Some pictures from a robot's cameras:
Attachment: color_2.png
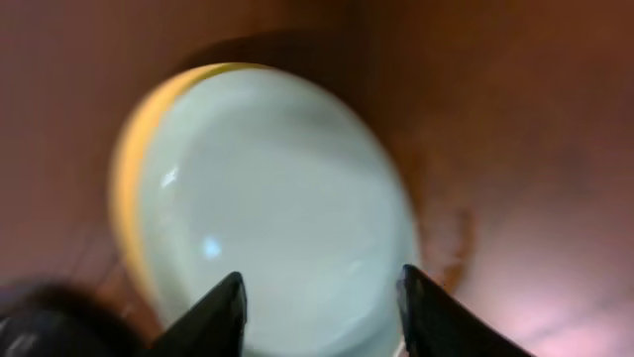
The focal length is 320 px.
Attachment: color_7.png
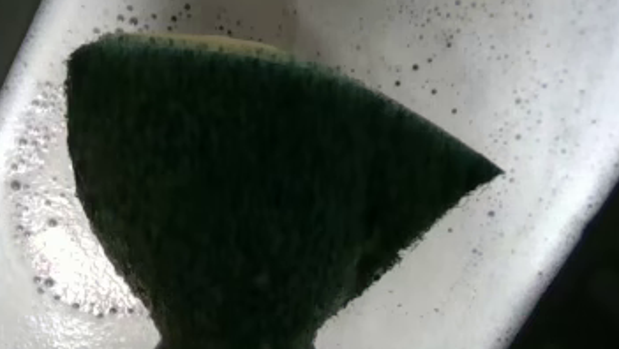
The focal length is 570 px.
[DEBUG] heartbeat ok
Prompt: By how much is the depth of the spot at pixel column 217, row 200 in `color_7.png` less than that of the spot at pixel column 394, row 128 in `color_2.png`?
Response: 109 mm

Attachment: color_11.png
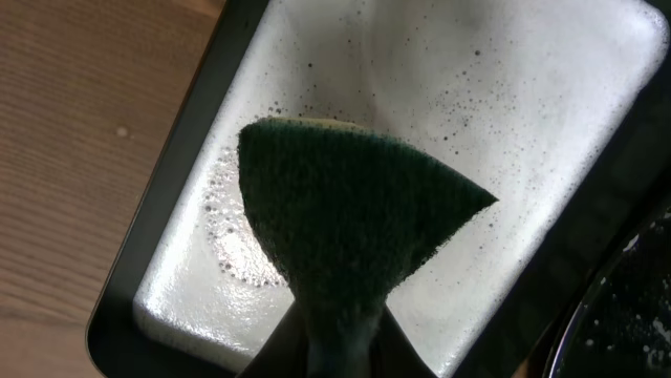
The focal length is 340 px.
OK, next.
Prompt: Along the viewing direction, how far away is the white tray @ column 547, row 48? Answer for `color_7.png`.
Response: 179 mm

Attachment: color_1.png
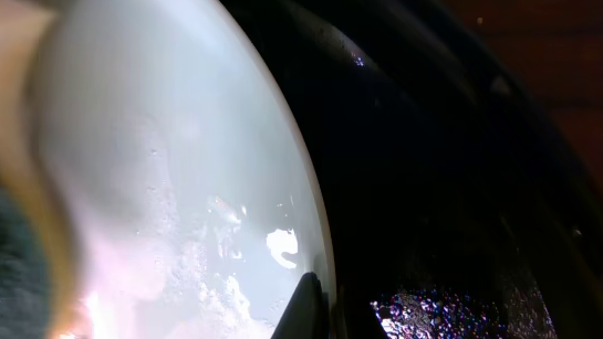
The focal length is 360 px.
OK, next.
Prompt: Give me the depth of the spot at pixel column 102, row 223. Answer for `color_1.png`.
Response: 120 mm

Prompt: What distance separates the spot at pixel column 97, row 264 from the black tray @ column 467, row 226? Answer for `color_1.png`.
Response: 118 mm

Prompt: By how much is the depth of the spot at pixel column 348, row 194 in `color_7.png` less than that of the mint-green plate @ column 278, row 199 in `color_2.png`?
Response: 135 mm

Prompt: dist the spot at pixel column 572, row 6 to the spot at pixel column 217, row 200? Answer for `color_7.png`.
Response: 150 mm

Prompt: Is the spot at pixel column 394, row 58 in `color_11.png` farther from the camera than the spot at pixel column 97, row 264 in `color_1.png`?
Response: yes

